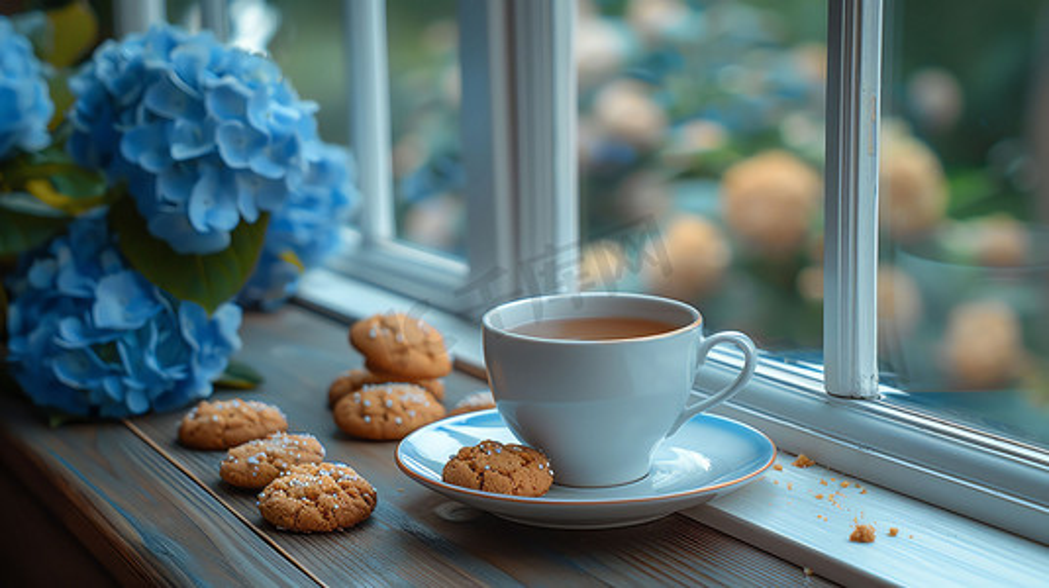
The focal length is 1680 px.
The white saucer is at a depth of 25.1 inches.
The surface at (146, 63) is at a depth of 32.0 inches.
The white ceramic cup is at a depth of 25.3 inches.
